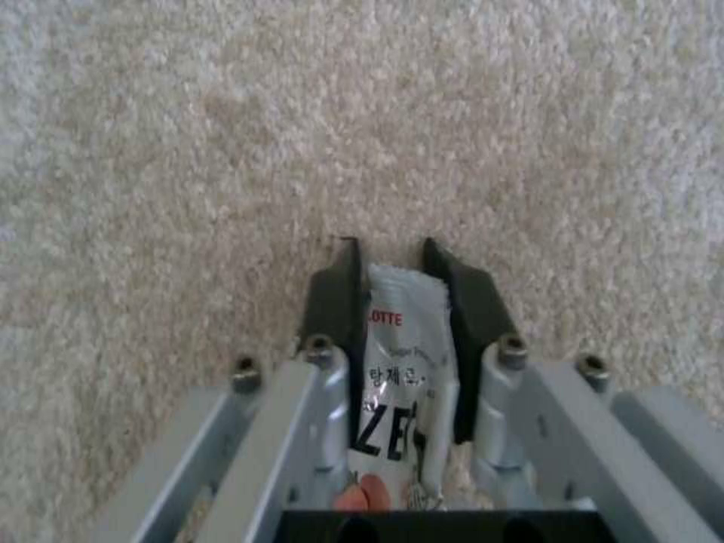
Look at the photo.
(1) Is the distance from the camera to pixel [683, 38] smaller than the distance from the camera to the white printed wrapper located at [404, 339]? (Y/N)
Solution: N.
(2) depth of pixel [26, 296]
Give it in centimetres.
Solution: Estimated at 12.8 cm.
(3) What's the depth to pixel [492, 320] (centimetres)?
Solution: Approximately 9.4 cm.
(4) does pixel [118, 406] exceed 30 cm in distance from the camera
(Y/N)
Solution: N.
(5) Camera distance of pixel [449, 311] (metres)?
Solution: That's 0.103 m.
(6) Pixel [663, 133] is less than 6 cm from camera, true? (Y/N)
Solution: N.
